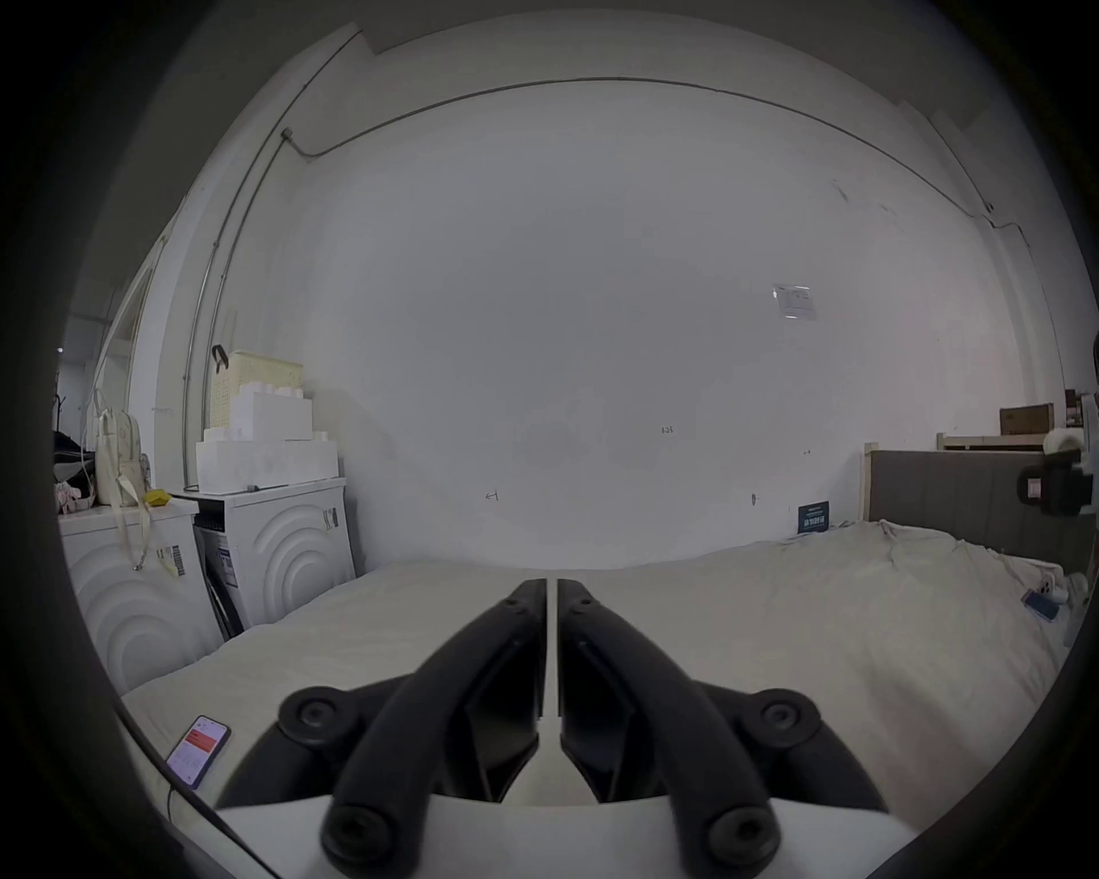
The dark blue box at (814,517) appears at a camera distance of 1034 mm.
